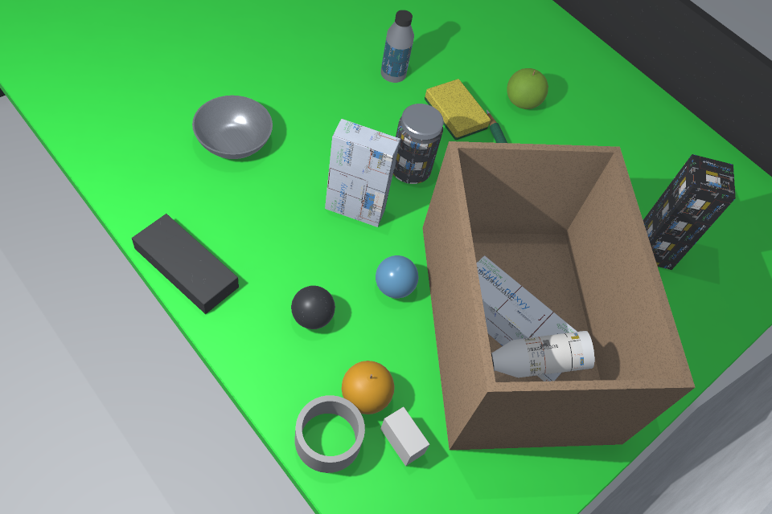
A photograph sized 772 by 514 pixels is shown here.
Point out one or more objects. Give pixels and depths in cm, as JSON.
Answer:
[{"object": "jar", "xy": [417, 143], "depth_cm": 118.2}]

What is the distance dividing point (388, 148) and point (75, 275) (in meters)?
1.180

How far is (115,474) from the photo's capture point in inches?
65.12

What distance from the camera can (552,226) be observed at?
123.5 centimetres

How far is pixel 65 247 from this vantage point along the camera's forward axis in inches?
76.51

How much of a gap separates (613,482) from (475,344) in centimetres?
109.6

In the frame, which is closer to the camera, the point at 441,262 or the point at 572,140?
the point at 441,262

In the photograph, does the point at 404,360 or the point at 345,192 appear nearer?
the point at 404,360

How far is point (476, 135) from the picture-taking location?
1.360 metres

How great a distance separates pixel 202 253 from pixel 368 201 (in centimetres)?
27.2

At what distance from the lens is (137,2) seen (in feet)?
4.696

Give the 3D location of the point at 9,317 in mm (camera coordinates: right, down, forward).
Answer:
(-937, 151, 1819)

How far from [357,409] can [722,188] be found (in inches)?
24.71

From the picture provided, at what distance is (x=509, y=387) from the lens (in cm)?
85.5

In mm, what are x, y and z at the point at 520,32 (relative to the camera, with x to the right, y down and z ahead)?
(282, -471, 1532)

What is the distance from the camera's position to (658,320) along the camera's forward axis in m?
0.952

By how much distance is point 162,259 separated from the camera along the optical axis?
1099 millimetres
